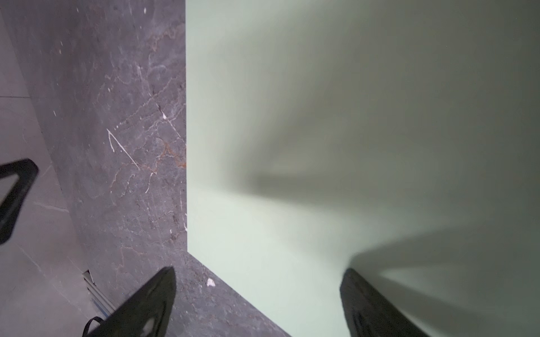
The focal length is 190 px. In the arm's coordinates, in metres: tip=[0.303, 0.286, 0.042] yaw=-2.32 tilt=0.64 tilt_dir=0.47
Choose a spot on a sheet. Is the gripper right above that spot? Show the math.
Sheet: pixel (350, 117)
Going straight down, the gripper lands at: (283, 245)
Error right in the picture ≈ 0.031 m
Error up in the picture ≈ 0.072 m
Picture right, in the arm's axes = (cos(yaw), sin(yaw)) = (cos(-2.32), sin(-2.32)) = (-0.681, -0.732)
Picture up, in the arm's axes = (-sin(yaw), cos(yaw)) = (0.732, -0.681)
Move = error right × picture right + error up × picture up = 0.031 × (-0.681, -0.732) + 0.072 × (0.732, -0.681) = (0.032, -0.072) m
New position = tip + move = (0.303, 0.286) + (0.032, -0.072) = (0.335, 0.214) m
Length of the move = √(0.032² + (-0.072)²) = 0.079 m
Lined up (within 0.02 m)? 0.079 ≥ 0.02, so no
